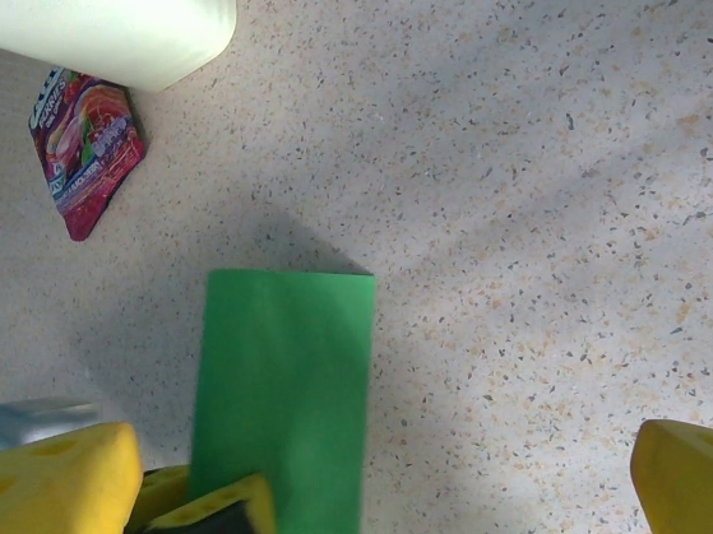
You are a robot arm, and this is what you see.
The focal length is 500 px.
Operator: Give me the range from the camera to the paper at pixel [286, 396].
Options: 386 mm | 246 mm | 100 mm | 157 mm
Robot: 246 mm
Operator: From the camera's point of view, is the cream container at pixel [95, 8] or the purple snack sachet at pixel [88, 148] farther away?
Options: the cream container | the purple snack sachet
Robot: the purple snack sachet
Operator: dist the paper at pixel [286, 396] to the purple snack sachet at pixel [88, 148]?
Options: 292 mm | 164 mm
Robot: 292 mm
